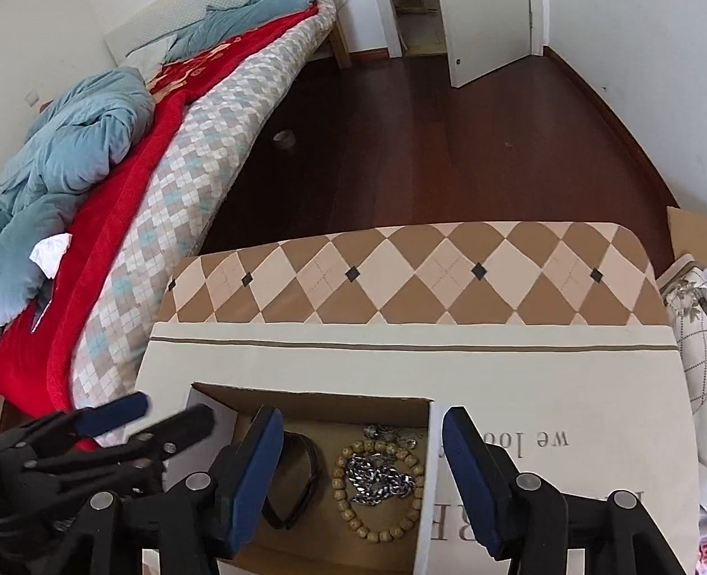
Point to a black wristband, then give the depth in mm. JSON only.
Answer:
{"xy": [302, 483], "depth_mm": 240}

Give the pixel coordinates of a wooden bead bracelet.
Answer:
(372, 533)

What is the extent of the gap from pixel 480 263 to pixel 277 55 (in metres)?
0.970

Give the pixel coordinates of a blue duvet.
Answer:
(71, 137)

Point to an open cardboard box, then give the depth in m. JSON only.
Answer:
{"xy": [309, 400], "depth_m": 0.219}

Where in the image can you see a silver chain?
(381, 483)

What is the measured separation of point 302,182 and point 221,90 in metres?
0.521

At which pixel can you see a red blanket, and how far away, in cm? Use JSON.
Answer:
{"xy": [140, 179], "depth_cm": 52.6}

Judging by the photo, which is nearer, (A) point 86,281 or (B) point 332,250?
(B) point 332,250

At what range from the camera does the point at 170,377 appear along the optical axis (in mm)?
330

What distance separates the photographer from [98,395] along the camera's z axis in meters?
0.340

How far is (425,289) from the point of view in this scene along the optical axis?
1.027 feet

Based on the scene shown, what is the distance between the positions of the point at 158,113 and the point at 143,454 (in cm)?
84.7

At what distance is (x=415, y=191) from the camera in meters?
1.058

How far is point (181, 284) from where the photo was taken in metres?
0.403

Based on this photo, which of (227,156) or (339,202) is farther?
(339,202)

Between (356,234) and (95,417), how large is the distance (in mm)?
299

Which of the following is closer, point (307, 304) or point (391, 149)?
point (307, 304)

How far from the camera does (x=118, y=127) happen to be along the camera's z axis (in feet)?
1.776

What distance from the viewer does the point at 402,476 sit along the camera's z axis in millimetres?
223

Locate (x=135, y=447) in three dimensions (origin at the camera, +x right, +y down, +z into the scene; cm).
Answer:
(-9.6, 6.7, 11.7)

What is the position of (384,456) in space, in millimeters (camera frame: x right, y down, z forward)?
(23, 125, 237)

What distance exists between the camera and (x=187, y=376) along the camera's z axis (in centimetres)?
32.5
